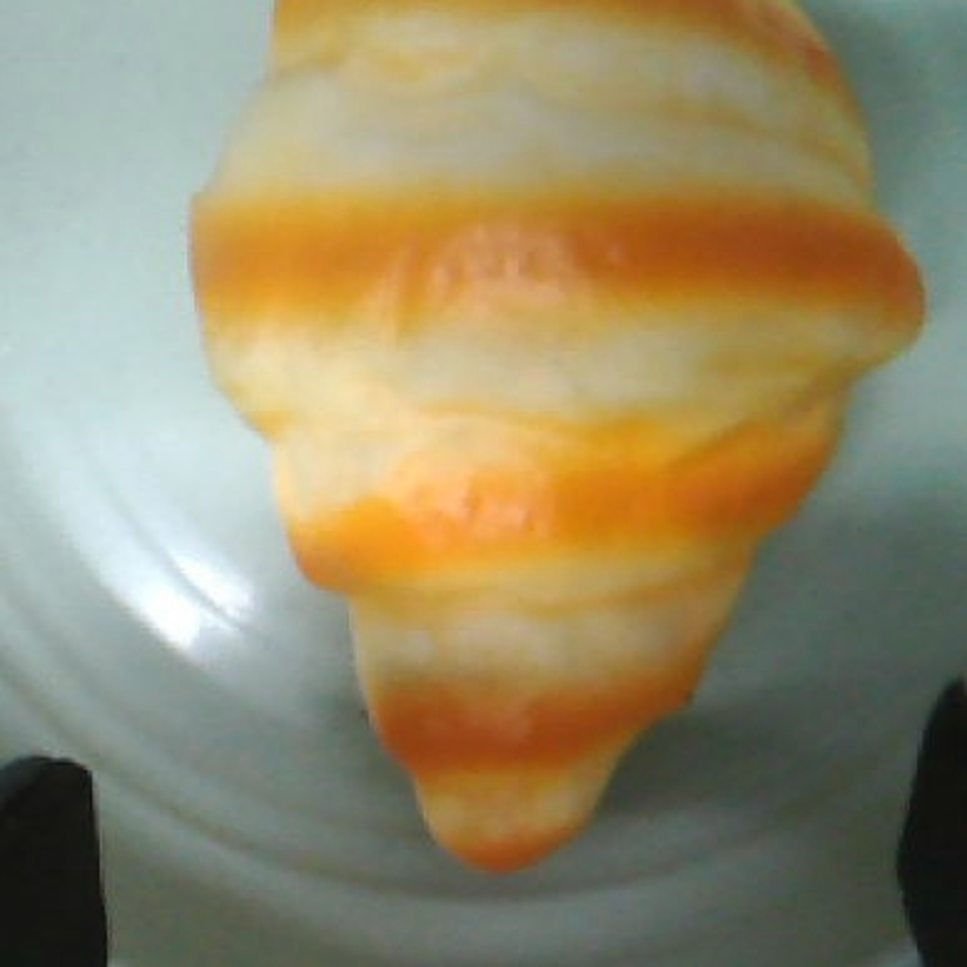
how much left or right till im lined up with the bread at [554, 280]
[cm] 0.5 cm right.
wrist view, how much up or down to line the jaws with the bread? [cm] 4.9 cm up.
how much further does the gripper need to advance to be level with the bread
[cm] 2.1 cm.
